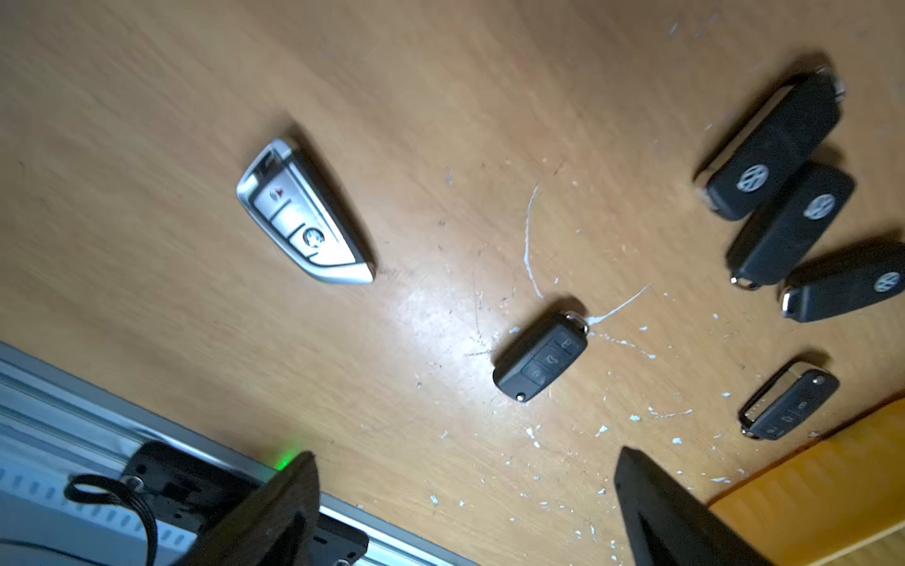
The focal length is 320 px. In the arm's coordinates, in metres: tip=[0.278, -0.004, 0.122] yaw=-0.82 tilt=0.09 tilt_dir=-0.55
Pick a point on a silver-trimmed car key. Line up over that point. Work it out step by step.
Silver-trimmed car key: pixel (284, 195)
Going straight down, the gripper lands at: (448, 289)
Gap right in the image ≈ -0.081 m
Gap up in the image ≈ 0.057 m
Image right, in the arm's axes = (cos(yaw), sin(yaw)) = (cos(-0.82), sin(-0.82)) = (0.682, -0.731)
Image up, in the arm's axes = (-sin(yaw), cos(yaw)) = (0.731, 0.682)
Move = gap right × image right + gap up × image up = -0.081 × (0.682, -0.731) + 0.057 × (0.731, 0.682) = (-0.014, 0.098) m
Target = tip + move = (0.278, -0.004) + (-0.014, 0.098) = (0.264, 0.094) m
Distance to move = √((-0.014)² + 0.098²) = 0.099 m
Lined up to begin with (within 0.02 m)? 0.099 ≥ 0.02, so no
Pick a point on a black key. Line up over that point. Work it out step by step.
Black key: pixel (787, 225)
Going straight down, the gripper lands at: (448, 289)
Gap right in the image ≈ 0.185 m
Gap up in the image ≈ 0.040 m
Image right, in the arm's axes = (cos(yaw), sin(yaw)) = (cos(-0.82), sin(-0.82)) = (0.682, -0.731)
Image up, in the arm's axes = (-sin(yaw), cos(yaw)) = (0.731, 0.682)
Move = gap right × image right + gap up × image up = 0.185 × (0.682, -0.731) + 0.040 × (0.731, 0.682) = (0.155, -0.108) m
Target = tip + move = (0.278, -0.004) + (0.155, -0.108) = (0.433, -0.112) m
Distance to move = √(0.155² + (-0.108)²) = 0.189 m
Lined up to begin with (within 0.02 m)? 0.189 ≥ 0.02, so no
